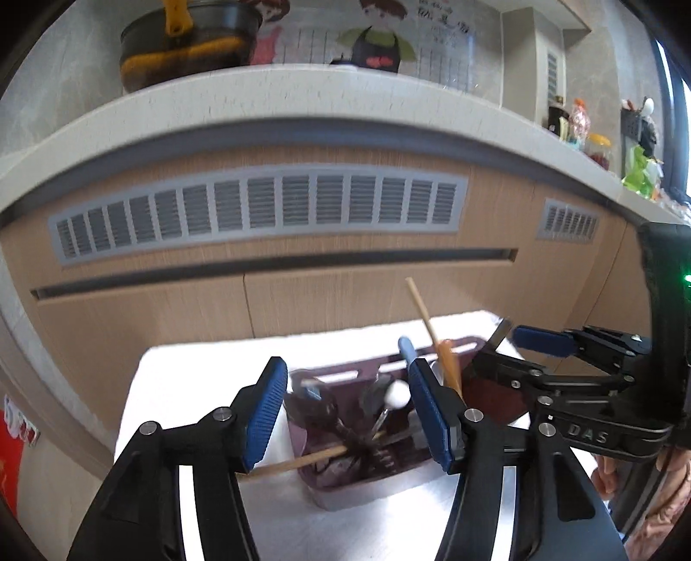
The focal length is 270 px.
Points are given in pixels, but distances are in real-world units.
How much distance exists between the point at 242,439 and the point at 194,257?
271 millimetres

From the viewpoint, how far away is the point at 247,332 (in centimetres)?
35.5

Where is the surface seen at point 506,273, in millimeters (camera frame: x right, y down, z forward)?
(289, -33, 418)

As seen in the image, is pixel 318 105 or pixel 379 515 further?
pixel 318 105

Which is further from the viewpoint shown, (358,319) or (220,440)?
(358,319)

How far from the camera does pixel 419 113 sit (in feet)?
0.739

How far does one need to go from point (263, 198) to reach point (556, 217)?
50.7 centimetres

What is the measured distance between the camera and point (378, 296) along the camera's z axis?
1.234ft

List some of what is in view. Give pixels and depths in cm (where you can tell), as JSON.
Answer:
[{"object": "purple utensil holder", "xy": [346, 496]}, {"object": "blurred metal spoon", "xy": [322, 408]}, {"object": "pot", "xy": [186, 48]}, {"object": "white cloth", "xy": [182, 380], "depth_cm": 27.7}]

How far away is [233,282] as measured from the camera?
312mm

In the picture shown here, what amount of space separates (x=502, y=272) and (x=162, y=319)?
1.815 ft

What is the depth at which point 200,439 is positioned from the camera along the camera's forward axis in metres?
0.065

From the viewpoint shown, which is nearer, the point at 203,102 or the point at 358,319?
the point at 203,102

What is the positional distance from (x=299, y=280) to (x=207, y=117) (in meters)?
0.223

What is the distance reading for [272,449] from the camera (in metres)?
0.225

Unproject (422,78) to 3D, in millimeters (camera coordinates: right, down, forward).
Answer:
(254, -719, 653)

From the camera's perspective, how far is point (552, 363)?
68.4 cm

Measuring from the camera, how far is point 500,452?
0.188 ft
